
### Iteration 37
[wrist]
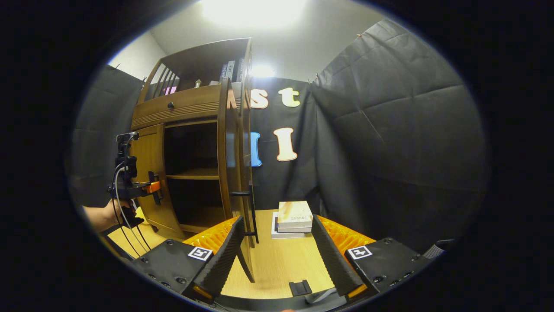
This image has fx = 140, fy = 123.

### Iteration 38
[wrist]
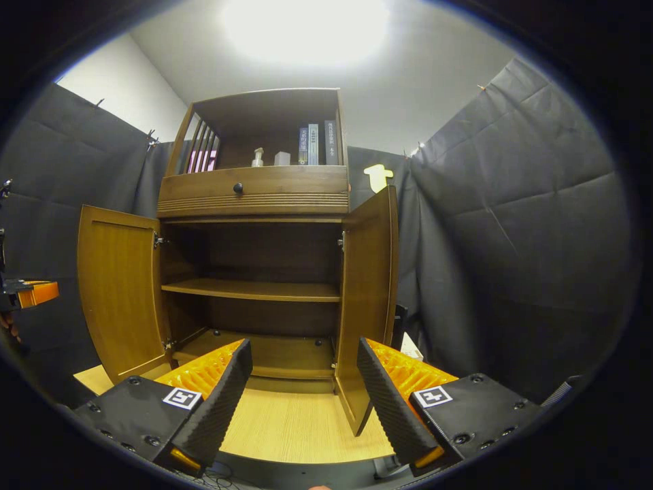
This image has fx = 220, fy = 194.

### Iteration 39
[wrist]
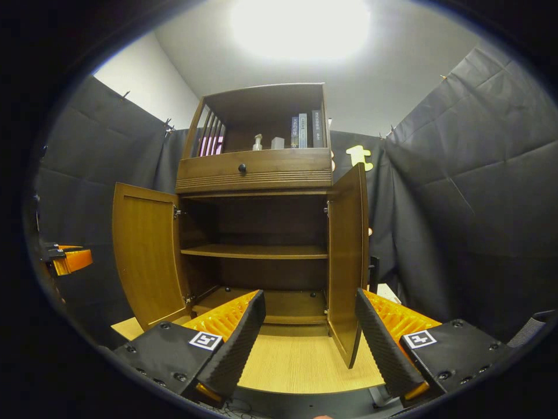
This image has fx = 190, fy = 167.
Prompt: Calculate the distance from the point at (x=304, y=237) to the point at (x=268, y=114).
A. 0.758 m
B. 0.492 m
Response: A. 0.758 m

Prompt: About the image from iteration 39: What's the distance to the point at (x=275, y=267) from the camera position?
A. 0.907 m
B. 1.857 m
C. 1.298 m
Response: A. 0.907 m

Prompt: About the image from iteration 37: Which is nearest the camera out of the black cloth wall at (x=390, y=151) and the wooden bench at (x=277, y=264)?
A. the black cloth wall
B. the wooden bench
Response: B. the wooden bench

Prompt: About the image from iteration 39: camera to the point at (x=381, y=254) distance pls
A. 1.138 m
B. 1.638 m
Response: A. 1.138 m

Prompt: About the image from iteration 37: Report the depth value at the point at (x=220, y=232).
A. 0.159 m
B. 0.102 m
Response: B. 0.102 m

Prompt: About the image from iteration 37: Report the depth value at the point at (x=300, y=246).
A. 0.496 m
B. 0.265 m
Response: A. 0.496 m

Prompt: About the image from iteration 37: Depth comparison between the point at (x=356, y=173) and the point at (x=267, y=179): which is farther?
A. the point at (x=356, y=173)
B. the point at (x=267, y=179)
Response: B. the point at (x=267, y=179)

